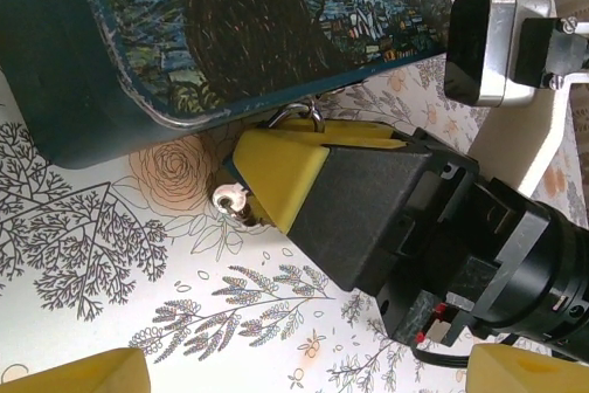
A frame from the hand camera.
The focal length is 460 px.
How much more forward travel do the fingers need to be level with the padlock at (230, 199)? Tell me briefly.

0.106 m more.

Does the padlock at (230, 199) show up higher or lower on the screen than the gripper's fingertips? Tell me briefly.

The padlock at (230, 199) is higher in the picture.

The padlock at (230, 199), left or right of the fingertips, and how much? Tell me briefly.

From here, 0.032 m left.

